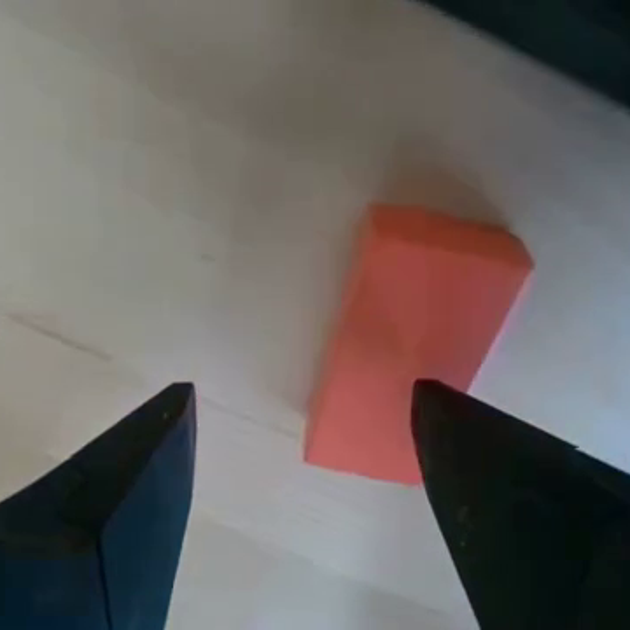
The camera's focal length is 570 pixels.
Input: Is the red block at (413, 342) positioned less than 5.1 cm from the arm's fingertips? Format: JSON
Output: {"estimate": true}
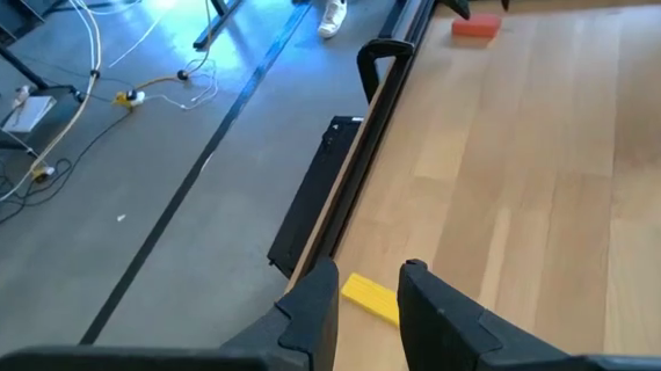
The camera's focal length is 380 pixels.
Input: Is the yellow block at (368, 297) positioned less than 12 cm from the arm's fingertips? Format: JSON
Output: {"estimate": false}
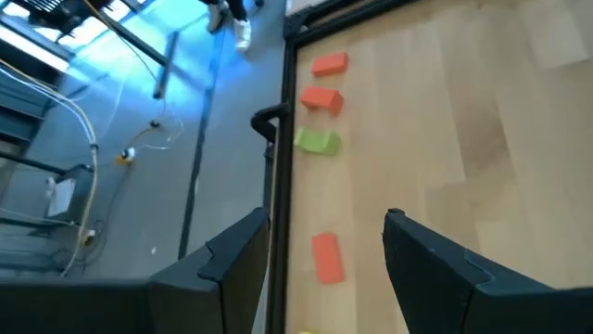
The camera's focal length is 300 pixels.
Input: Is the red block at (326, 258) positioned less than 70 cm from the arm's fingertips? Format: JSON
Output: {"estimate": true}
